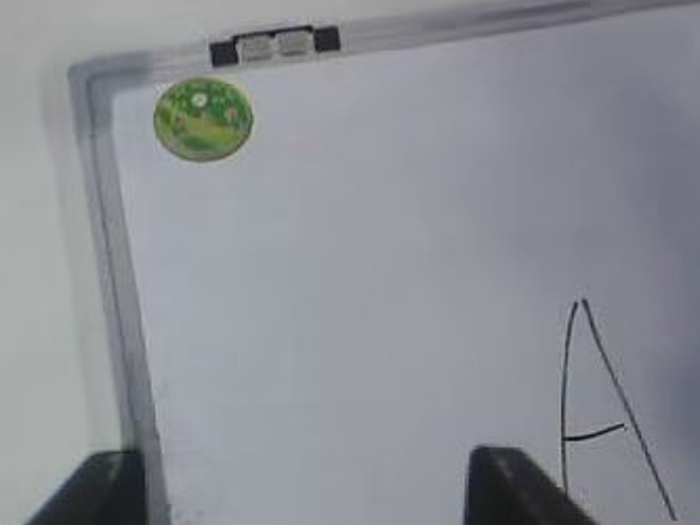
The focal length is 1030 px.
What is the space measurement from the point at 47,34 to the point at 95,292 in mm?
166

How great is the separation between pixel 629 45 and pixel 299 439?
1.016 ft

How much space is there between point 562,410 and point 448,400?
57 mm

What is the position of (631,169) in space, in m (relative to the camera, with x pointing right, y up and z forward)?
(0.156, 0.052, 0.588)

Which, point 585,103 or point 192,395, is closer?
point 192,395

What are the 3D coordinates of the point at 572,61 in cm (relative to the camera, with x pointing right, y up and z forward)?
(13.0, 11.7, 61.4)

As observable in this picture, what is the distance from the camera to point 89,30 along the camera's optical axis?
0.594 meters

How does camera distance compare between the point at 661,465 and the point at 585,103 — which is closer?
the point at 661,465

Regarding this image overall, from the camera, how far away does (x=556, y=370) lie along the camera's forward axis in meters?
0.534

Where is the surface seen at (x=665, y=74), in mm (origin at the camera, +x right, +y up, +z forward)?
(183, 110, 616)

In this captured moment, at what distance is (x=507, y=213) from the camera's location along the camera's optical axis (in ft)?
1.865

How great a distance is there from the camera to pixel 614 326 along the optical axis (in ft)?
1.798

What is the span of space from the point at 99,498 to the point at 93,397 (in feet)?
1.384

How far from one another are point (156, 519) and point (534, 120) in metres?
0.302

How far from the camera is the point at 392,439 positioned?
51.1 cm

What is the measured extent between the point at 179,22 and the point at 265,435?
253mm

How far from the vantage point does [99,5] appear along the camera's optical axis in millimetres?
602

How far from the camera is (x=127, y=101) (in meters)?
0.572

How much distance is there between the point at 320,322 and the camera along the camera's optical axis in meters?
0.532

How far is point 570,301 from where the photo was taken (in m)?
0.551
